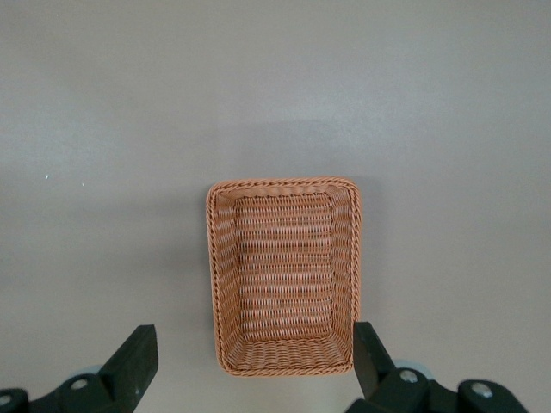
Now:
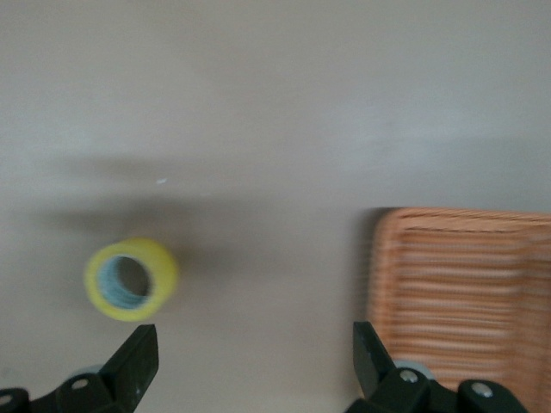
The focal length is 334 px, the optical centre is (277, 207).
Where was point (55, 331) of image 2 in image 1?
out of view
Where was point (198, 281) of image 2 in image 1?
[82, 254]
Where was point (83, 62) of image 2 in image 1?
out of view
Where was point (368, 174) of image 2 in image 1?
[203, 158]
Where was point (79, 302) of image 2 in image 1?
out of view
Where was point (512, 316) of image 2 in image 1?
[330, 262]
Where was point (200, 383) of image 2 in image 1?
[94, 334]
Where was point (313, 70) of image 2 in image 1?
[150, 79]
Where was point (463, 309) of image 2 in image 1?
[291, 259]
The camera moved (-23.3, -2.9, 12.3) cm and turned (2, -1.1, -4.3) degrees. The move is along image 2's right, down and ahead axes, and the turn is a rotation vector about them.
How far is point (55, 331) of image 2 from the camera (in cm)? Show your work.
In image 1: out of view, so can't triangulate
Estimated depth ≈ 49.1 cm
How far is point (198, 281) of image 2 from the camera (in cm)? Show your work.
In image 1: (82, 254)
Lens distortion: small
With the camera's turn undone = (82, 254) rotated by (-2, 1.1, 4.3) degrees = (86, 251)
Disparity in x = 86 − 198 = -112 px
Pixels from centre = 86 − 277 = -191 px
Depth = (focal length × move right − pixels from centre × move ahead) / disparity = (334 × (-23.3) − (-191) × 12.3) / (-112) = (-7782.2 − (-2349.3)) / (-112) = -5432.9 / (-112) = 48.5 cm
